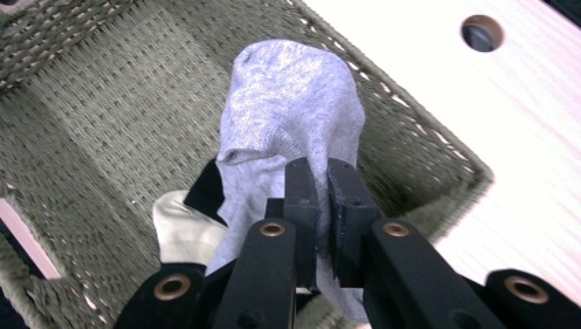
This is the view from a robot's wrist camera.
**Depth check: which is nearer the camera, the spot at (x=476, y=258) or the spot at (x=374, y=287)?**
The spot at (x=374, y=287)

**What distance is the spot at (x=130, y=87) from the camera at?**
12.6 in

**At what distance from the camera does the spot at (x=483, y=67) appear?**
13.0 in

